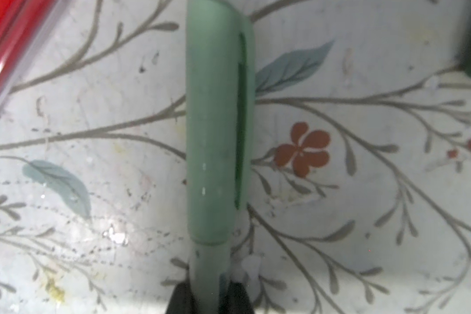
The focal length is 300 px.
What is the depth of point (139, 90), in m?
0.084
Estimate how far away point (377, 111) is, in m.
0.084
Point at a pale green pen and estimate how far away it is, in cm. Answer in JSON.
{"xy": [222, 124], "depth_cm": 7.9}
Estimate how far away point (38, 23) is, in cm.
7.8
